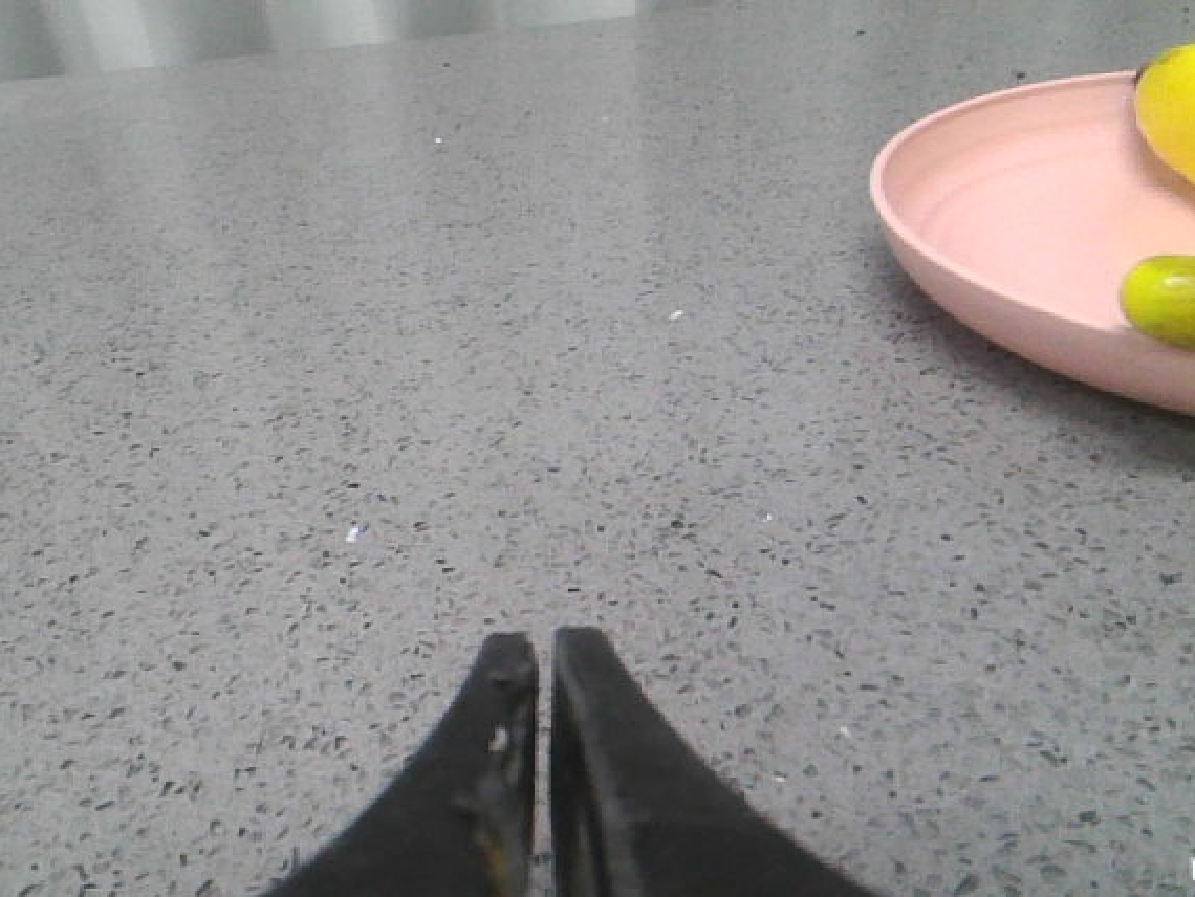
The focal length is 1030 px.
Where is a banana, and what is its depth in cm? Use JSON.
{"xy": [1168, 300], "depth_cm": 18.6}
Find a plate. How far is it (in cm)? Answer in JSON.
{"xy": [1007, 210], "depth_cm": 31.5}
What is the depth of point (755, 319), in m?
0.288
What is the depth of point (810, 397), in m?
0.253
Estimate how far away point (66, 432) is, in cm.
27.4
